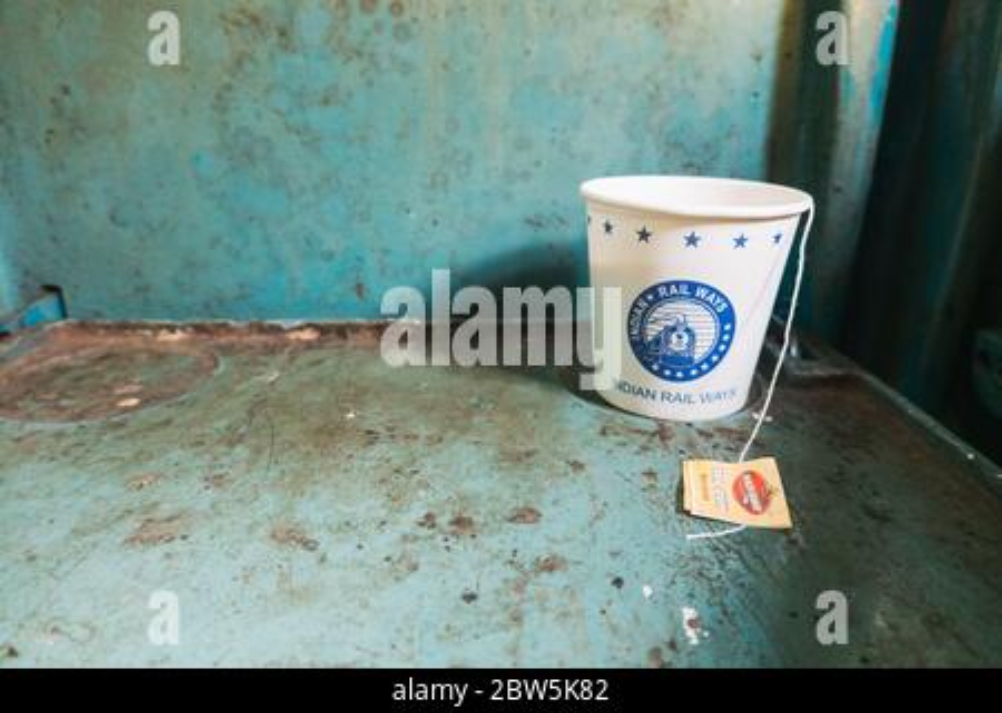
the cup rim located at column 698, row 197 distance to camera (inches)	11
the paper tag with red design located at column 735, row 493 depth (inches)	8
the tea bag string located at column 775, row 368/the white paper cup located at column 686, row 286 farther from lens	tea bag string
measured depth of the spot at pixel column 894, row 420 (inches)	9
